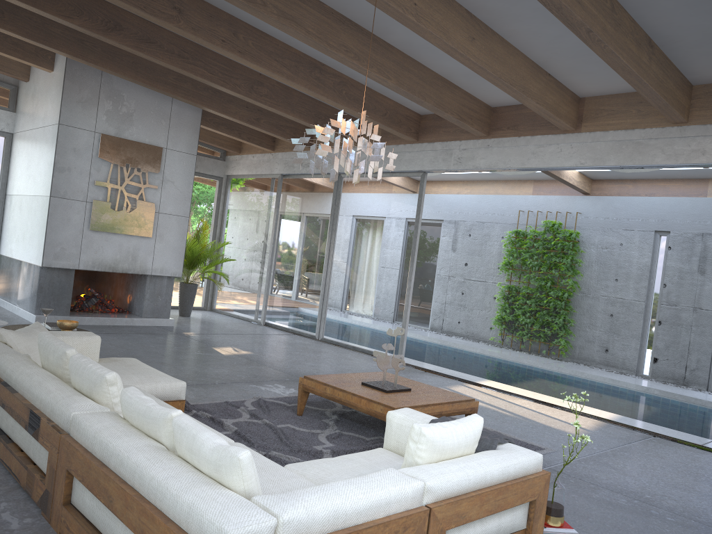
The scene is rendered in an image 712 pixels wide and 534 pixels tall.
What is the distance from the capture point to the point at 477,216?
42.8 feet

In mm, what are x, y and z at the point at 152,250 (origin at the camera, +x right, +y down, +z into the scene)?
(-3048, -245, 9241)

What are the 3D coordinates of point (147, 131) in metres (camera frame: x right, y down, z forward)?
(-3.05, -1.98, 9.01)

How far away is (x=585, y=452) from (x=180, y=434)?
3.94 m

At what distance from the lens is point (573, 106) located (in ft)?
22.6

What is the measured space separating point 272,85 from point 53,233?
354 centimetres

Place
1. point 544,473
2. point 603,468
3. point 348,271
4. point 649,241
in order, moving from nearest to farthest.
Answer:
point 544,473, point 603,468, point 348,271, point 649,241

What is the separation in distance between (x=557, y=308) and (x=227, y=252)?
639 centimetres

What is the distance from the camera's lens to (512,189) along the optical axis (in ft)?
41.3

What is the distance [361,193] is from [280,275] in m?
2.35

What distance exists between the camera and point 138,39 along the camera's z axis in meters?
7.00

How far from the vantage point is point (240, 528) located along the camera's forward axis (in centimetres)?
191

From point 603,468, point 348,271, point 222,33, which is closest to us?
point 603,468

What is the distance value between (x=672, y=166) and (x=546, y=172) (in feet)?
13.6

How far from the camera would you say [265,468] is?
3025mm

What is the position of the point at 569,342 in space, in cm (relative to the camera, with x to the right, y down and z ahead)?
(386, 137, 1118)

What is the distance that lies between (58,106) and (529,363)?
8393 mm

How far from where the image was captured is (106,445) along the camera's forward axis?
2.54 metres

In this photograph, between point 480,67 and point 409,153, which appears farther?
point 409,153

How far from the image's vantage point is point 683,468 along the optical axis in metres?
5.12

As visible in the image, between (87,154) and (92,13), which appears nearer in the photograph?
(92,13)

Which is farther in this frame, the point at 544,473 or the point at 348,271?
the point at 348,271

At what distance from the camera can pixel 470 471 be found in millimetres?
2761
